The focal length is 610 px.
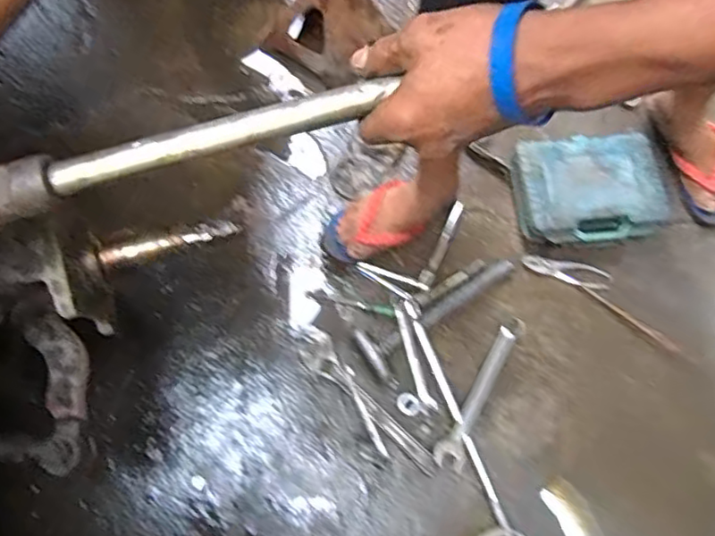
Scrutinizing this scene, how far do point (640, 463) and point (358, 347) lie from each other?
1.519 feet

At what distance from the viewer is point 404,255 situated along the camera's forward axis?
105.2 cm

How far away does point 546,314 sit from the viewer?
104.8 centimetres

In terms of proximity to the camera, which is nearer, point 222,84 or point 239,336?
point 239,336

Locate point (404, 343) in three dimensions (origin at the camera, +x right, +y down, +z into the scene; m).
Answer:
(0.074, 0.121, 0.988)

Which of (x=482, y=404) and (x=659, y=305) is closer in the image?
(x=482, y=404)

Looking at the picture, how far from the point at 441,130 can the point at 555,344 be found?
752 mm

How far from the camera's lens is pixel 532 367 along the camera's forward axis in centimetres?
104.7

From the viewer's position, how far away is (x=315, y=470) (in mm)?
951

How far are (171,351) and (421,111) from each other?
73.5 cm

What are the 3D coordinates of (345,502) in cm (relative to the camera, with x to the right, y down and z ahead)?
(-1.9, 35.9, 94.1)

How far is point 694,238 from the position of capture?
1113 mm

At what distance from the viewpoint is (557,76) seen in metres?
0.32

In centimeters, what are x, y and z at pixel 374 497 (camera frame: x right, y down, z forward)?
(2.6, 35.0, 94.2)

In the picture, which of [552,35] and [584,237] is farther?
[584,237]

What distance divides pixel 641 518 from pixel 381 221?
59.8cm

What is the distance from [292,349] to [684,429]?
0.62 m

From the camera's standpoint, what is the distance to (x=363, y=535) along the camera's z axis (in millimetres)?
929

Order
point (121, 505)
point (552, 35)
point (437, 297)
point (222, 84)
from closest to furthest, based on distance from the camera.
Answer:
1. point (552, 35)
2. point (121, 505)
3. point (437, 297)
4. point (222, 84)

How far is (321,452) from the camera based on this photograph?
0.96m

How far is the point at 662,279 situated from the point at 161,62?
97.0 cm

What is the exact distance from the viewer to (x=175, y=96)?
1111 mm

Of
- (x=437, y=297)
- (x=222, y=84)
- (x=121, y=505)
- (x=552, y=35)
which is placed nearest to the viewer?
(x=552, y=35)
